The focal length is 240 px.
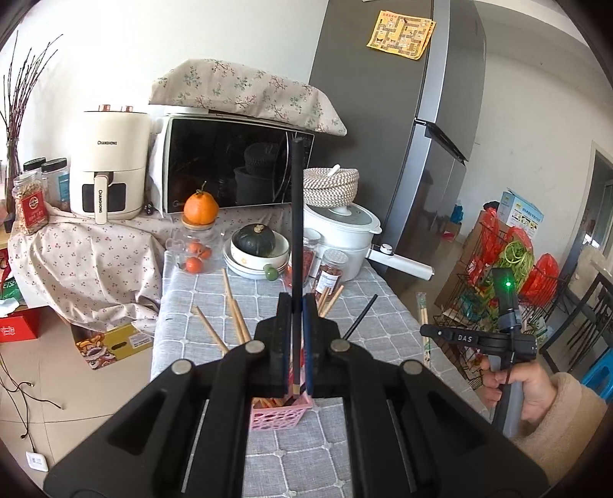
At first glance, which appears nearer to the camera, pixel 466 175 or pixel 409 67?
pixel 409 67

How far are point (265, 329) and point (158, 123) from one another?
679 millimetres

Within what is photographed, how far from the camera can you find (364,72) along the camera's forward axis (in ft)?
2.239

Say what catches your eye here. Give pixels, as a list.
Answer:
- black chopstick [296, 215]

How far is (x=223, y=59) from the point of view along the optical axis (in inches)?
25.35

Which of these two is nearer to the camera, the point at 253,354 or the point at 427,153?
the point at 253,354

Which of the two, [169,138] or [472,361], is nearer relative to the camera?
[169,138]

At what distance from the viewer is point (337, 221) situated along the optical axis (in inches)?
22.16

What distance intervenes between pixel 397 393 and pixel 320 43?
1193 mm

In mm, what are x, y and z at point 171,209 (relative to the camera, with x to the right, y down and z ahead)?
(-309, -79, 525)

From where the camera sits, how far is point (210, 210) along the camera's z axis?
1.611ft

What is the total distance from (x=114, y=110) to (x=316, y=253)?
633 mm

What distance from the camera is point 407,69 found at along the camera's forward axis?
0.562m

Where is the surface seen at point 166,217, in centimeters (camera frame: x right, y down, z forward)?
(-35.4, -6.5, 57.5)

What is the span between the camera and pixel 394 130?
66.4 cm

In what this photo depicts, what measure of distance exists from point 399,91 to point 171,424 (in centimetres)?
86.8

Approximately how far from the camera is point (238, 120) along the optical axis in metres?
0.526

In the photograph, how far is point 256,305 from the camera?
497 millimetres
